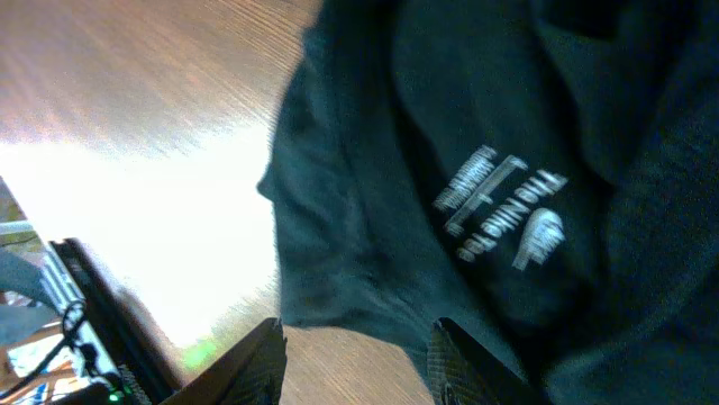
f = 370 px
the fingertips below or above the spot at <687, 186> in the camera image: below
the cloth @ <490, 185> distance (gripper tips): 70 millimeters
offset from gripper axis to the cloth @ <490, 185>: 47 millimeters to the right, then 23 millimeters up
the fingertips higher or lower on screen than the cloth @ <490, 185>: lower
